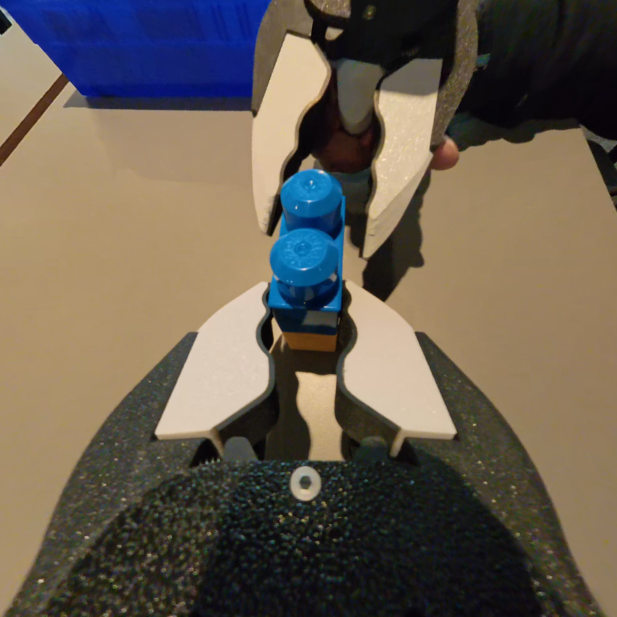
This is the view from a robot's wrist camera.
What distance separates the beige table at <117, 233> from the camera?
23.0cm.
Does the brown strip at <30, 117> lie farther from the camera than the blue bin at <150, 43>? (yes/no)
Yes.
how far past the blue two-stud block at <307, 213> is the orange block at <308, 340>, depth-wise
4.3cm.
